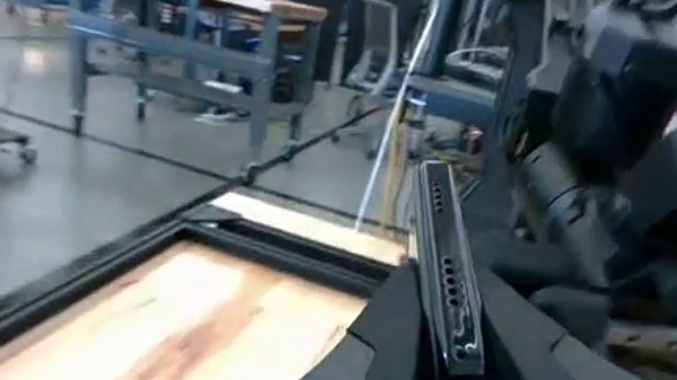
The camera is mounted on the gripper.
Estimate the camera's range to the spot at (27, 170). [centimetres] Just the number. 305.3
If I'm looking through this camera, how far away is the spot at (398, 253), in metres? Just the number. 0.782
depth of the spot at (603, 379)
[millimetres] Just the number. 58
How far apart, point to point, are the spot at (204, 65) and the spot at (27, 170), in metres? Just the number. 1.177
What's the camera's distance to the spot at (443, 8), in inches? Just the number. 42.9
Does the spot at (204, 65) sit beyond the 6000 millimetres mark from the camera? No
